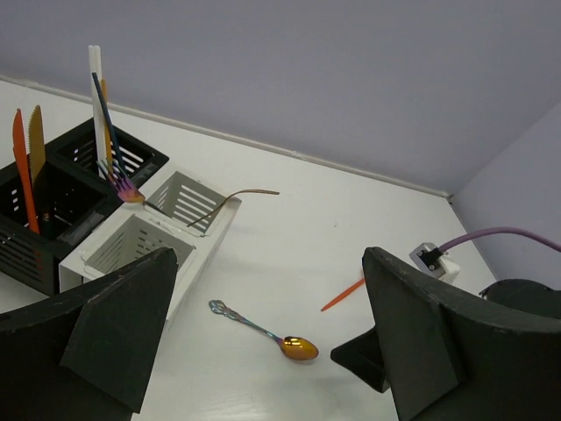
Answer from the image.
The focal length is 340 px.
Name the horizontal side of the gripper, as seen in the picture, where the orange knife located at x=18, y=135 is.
left
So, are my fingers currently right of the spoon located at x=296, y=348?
no
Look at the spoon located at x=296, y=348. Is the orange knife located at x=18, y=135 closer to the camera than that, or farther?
closer
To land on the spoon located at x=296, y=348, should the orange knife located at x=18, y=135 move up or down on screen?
down
